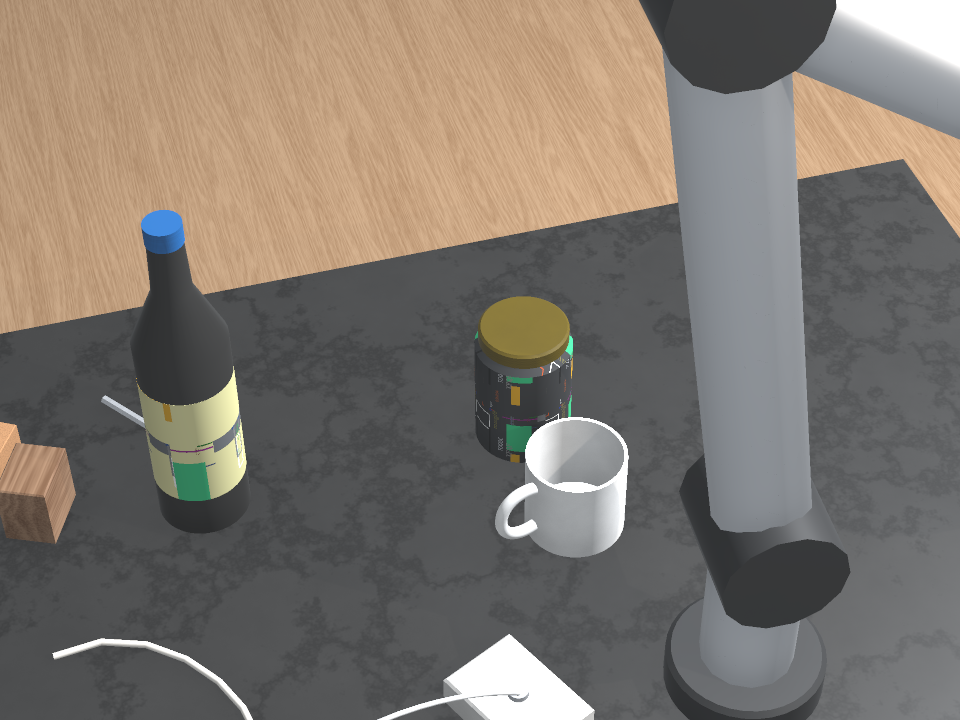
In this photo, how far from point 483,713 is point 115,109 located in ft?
6.862

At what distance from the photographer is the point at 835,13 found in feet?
3.363

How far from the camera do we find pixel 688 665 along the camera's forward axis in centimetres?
146.8

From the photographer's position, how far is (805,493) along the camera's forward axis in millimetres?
1326

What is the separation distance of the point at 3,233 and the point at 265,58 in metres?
0.600

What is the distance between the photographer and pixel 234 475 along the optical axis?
1.587 meters

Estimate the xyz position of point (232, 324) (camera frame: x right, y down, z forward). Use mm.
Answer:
(-226, -32, 1792)

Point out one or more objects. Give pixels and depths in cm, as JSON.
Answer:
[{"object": "jar", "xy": [520, 373], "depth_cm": 158.7}, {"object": "mug", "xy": [575, 467], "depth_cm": 163.1}]

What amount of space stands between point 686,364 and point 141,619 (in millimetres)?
534

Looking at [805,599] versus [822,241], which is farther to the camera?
[822,241]

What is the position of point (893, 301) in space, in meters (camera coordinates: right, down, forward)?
(0.381, -0.054, 1.807)

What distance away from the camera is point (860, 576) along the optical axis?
157.3 centimetres

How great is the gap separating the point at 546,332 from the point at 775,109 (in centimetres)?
54.2

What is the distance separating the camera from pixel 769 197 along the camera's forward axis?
1119mm

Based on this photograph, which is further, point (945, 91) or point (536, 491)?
point (536, 491)

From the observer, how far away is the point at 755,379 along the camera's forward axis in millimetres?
1221

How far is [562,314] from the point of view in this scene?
1612 millimetres

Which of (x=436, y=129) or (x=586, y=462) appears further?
(x=436, y=129)
